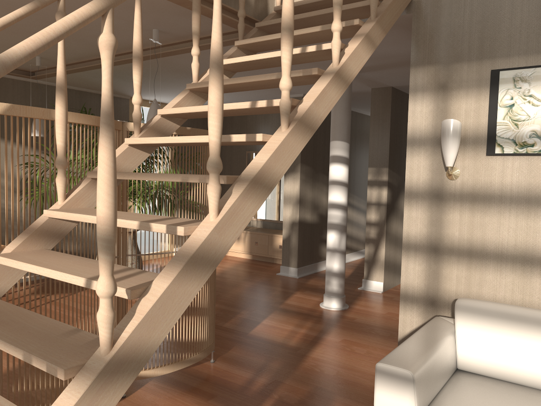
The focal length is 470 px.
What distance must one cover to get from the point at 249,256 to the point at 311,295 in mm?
2278

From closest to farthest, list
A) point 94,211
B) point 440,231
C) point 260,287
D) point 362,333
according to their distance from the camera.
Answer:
point 94,211, point 440,231, point 362,333, point 260,287

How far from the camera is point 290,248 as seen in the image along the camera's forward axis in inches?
247

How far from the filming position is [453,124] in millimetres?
2702

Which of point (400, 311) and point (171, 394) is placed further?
point (400, 311)

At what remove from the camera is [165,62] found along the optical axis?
4.47 m

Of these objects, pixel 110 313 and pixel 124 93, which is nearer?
pixel 110 313

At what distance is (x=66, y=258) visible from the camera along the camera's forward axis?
1828 mm

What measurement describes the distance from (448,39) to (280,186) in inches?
193

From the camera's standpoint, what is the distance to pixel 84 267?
1.67 meters

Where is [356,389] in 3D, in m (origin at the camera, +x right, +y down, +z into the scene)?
(0.55, 1.20, 3.01)

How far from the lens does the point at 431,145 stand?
2.92m

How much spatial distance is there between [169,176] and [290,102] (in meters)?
0.57

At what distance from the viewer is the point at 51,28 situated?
3.56ft

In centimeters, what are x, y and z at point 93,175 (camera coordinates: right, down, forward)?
(-82, -13, 216)

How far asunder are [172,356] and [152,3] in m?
2.49

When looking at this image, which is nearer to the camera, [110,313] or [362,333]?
[110,313]

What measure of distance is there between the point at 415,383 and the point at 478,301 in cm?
74

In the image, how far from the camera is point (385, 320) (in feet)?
14.6

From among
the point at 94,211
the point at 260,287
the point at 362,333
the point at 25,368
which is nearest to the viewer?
the point at 94,211

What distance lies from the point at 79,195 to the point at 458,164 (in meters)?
2.14

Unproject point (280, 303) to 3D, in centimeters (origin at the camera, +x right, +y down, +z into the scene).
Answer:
(10, 106, 496)

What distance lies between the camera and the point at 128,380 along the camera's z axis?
4.27 ft
